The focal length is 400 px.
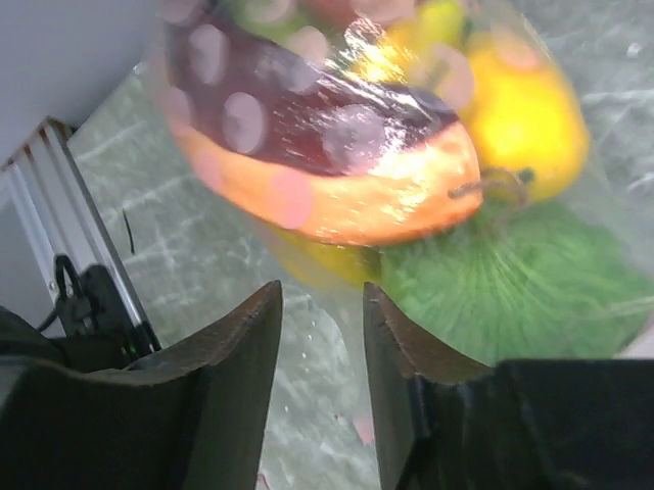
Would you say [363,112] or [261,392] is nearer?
[261,392]

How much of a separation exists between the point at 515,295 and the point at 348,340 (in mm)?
127

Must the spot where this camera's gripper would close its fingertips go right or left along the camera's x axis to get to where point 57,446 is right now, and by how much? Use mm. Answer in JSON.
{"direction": "left", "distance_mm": 20}

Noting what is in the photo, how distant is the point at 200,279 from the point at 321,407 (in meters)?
0.15

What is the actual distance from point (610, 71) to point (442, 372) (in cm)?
28.9

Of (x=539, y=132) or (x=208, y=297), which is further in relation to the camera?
(x=208, y=297)

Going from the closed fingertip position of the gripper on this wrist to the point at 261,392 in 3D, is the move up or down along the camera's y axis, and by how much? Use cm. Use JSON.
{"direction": "down", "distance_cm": 2.4}

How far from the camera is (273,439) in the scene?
1.032 ft

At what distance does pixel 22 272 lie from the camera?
1.476 feet

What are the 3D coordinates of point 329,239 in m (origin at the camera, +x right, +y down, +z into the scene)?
(-0.002, -0.002, 0.174)

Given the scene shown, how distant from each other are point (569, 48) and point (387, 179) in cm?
21.7

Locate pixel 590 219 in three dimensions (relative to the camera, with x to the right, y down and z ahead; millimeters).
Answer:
(164, -15, 256)

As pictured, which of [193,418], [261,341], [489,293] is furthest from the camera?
[489,293]

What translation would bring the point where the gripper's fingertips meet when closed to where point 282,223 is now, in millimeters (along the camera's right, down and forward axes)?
(-18, -27, 32)

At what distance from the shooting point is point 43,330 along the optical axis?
42.0cm

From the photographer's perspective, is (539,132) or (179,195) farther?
(179,195)

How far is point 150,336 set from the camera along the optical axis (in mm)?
372

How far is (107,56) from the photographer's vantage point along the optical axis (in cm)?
44.1

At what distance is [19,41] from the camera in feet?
1.27

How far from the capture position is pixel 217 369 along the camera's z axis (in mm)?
73

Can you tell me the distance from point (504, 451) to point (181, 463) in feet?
0.17

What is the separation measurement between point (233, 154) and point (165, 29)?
8.2 cm

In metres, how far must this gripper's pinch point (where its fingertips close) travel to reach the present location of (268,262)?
0.20

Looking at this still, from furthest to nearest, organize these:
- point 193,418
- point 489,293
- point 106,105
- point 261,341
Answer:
point 106,105
point 489,293
point 261,341
point 193,418

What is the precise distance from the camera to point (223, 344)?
87 millimetres

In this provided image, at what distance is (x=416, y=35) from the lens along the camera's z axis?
0.508ft

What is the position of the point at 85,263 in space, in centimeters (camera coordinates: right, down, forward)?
(-25.7, 2.2, 41.1)
